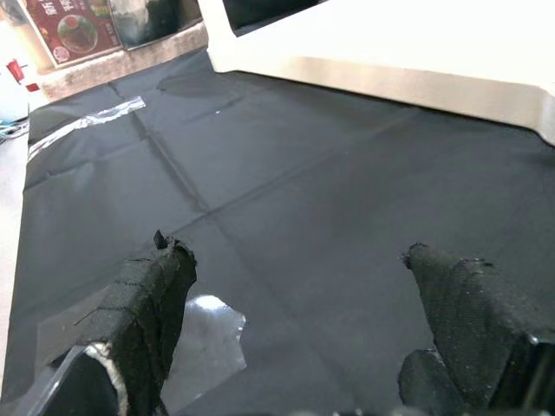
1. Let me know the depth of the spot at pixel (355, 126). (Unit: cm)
32.8 cm.
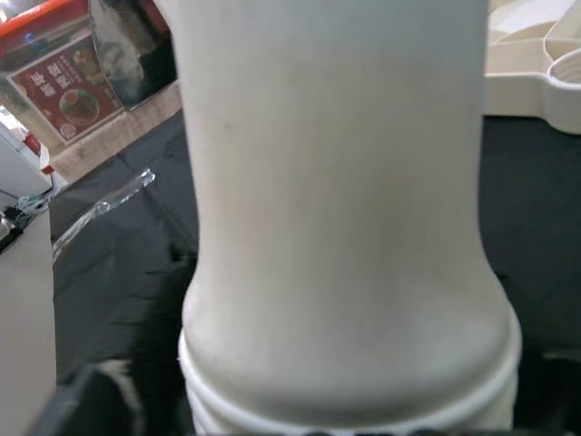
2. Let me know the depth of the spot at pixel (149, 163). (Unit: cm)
57.1 cm.
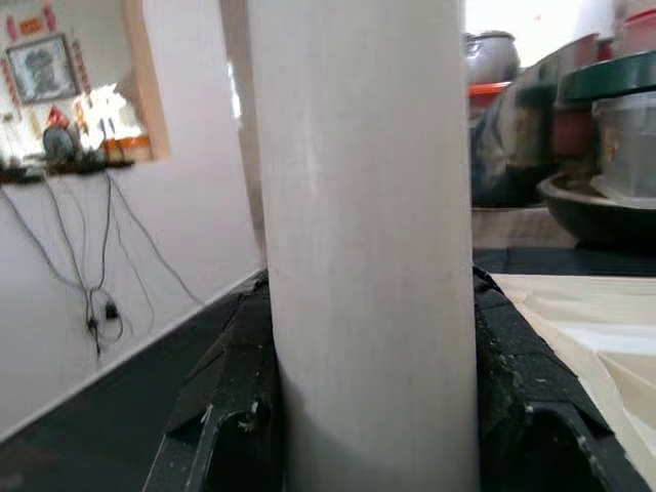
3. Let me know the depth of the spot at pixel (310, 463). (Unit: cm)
6.4 cm.
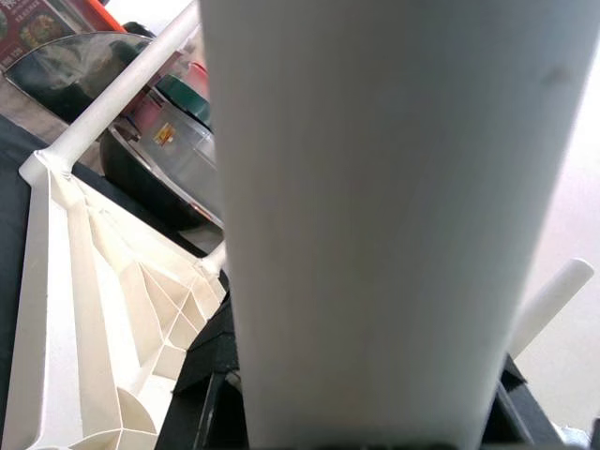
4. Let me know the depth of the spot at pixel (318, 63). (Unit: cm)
4.2 cm.
